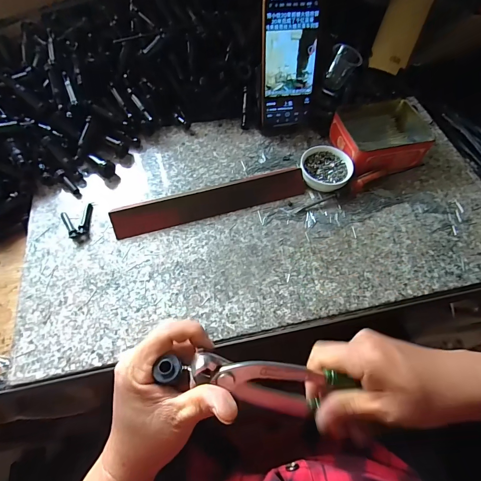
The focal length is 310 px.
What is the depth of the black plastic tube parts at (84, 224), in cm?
40.1
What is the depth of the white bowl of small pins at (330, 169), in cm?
44.7
